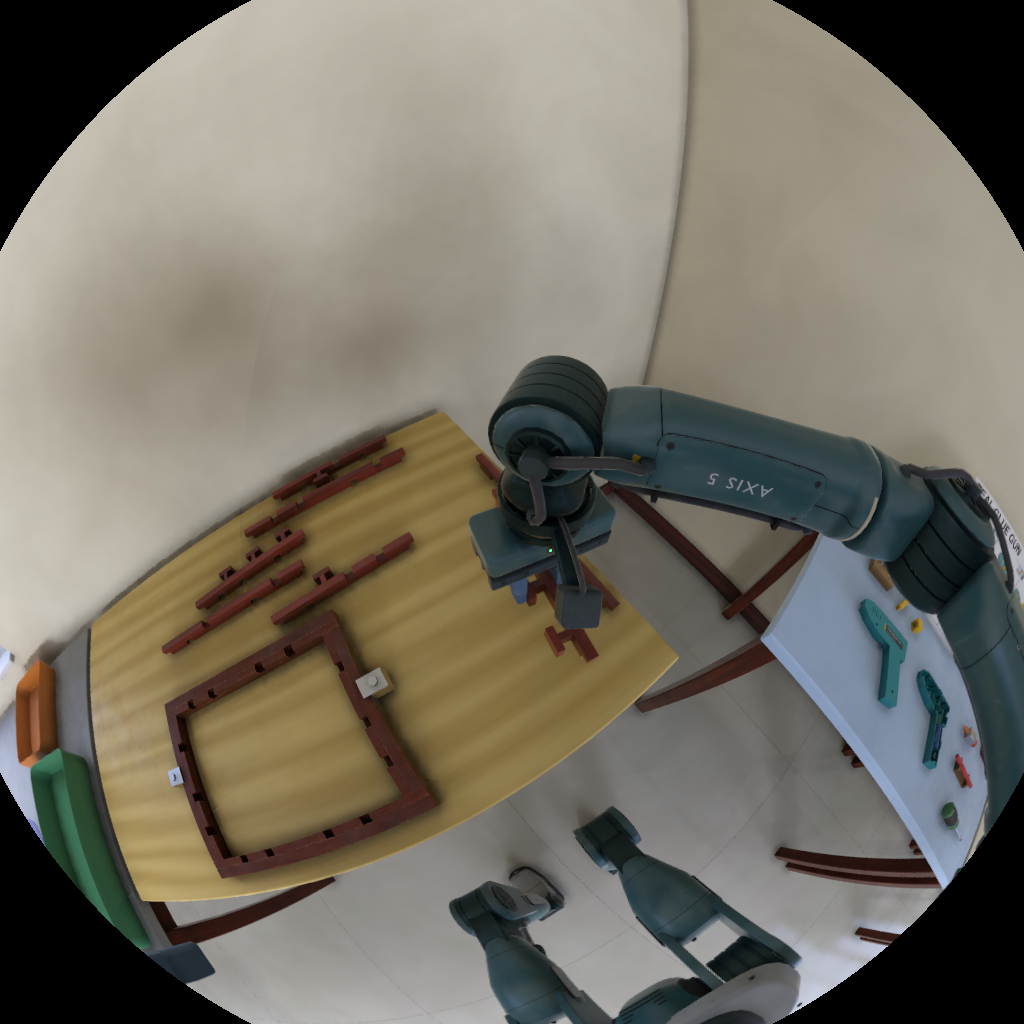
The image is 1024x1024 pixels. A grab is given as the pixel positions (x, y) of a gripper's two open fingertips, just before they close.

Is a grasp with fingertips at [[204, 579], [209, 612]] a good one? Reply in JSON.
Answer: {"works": false, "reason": "off_balance"}

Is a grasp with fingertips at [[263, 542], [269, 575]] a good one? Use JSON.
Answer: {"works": true}

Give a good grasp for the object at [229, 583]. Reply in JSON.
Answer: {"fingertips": [[233, 561], [245, 593]]}

